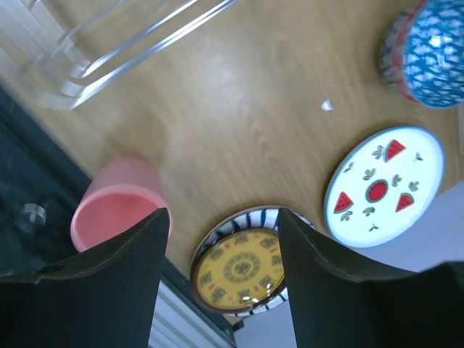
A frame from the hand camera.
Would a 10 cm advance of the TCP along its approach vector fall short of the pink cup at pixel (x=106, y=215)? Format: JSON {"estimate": false}
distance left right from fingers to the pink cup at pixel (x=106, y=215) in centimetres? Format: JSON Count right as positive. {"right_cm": -11.7}
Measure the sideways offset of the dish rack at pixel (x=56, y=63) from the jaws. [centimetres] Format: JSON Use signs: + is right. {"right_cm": -15.9}
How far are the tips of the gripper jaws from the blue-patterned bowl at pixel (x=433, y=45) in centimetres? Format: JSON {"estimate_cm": 33.1}
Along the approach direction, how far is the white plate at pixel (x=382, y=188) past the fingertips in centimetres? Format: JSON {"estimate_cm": 18.3}
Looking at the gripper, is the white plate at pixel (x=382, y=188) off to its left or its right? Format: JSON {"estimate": "right"}
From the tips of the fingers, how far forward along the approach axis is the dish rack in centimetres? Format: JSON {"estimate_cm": 17.2}
